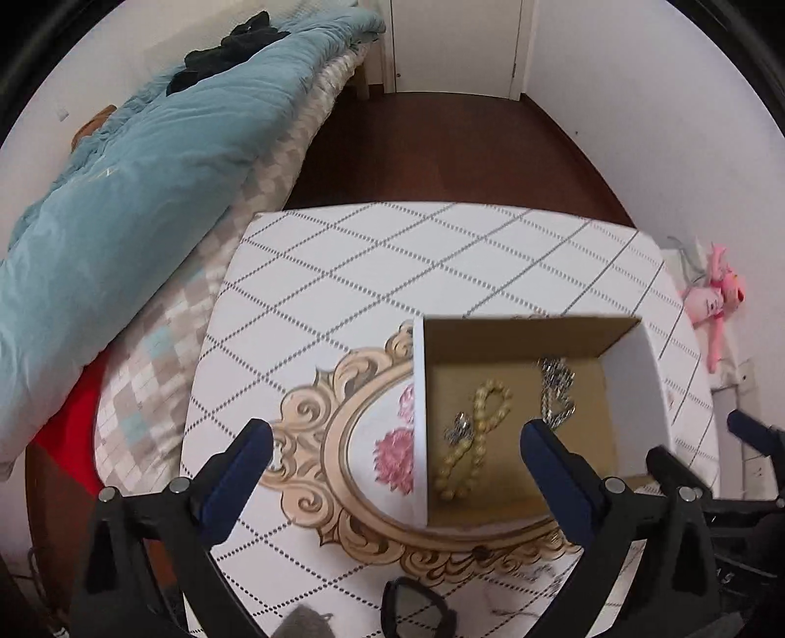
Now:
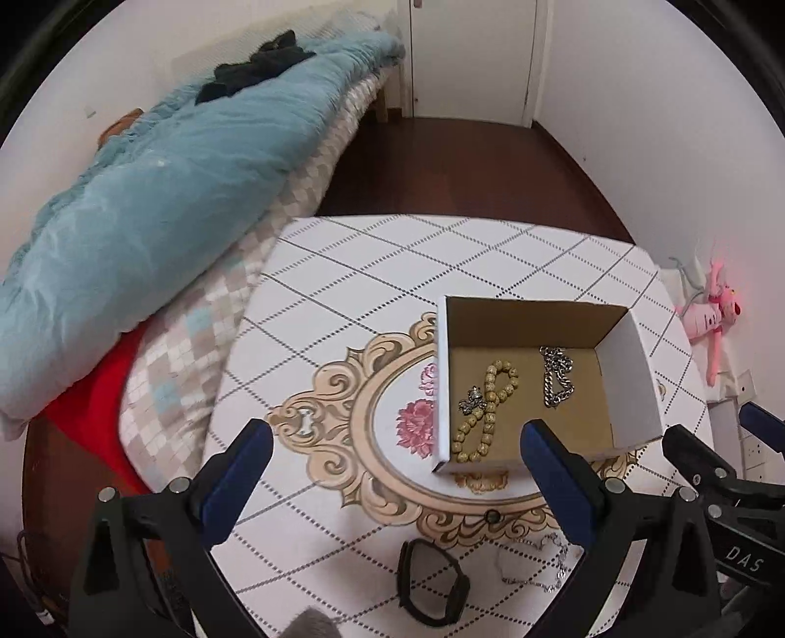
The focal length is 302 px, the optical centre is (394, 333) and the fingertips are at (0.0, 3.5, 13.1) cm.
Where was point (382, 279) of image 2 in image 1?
[354, 282]
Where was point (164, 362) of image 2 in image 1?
[129, 393]
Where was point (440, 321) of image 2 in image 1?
[417, 346]
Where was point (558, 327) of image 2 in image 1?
[558, 338]
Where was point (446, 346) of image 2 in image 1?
[424, 373]
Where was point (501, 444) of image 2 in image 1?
[491, 478]
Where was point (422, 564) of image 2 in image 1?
[408, 600]
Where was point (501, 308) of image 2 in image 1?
[487, 328]
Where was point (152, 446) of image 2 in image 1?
[129, 481]
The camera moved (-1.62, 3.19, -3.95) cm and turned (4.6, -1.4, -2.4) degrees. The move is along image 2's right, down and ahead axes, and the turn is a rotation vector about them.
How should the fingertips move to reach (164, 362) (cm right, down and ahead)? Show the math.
Same point in image 1: (129, 393)
Lens distortion: too large to triangulate
Estimated depth ≈ 23.6 cm
Right of the camera ≈ -23.0 cm
Down from the camera ≈ 3.0 cm
Offset = (right, down, depth) − fingertips = (-23.0, 3.0, 23.6) − (0.0, 3.5, 13.1) = (-23.0, -0.5, 10.5) cm
Between the fingers? no
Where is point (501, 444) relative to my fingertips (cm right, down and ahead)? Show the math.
Same point in image 1: (491, 478)
Lens distortion: too large to triangulate
Estimated depth ≈ 22.0 cm
Right of the camera ≈ 8.6 cm
Down from the camera ≈ 8.9 cm
Offset = (right, down, depth) − fingertips = (8.6, 8.9, 22.0) − (0.0, 3.5, 13.1) = (8.6, 5.4, 8.9) cm
Between the fingers? no
